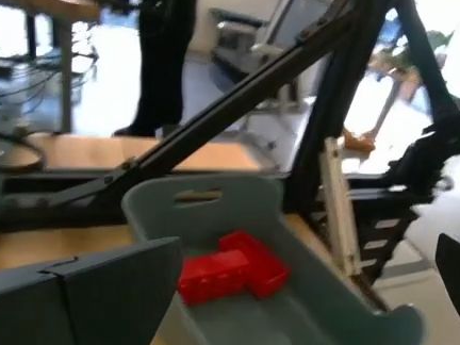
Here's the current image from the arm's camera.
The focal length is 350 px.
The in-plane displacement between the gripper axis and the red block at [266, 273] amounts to 2.0 centimeters to the left and 11.1 centimeters down.
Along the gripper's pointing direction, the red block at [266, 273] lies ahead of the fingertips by 15.5 centimeters.
